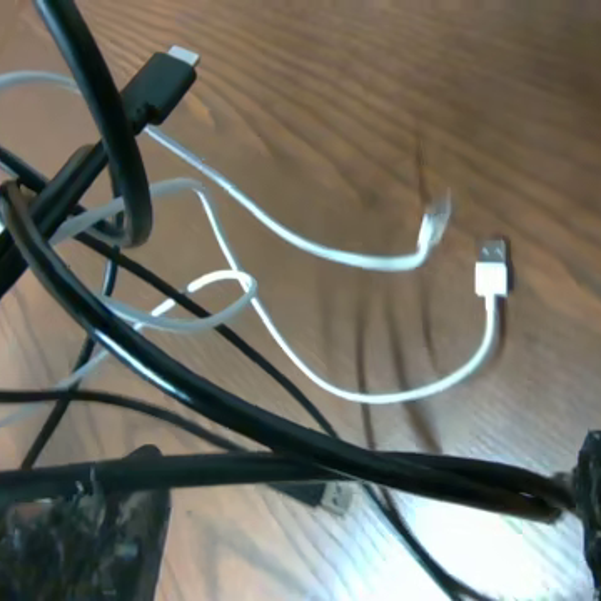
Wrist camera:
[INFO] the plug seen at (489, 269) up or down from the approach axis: down
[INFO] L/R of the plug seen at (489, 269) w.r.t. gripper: right
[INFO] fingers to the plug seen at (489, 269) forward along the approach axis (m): 0.166
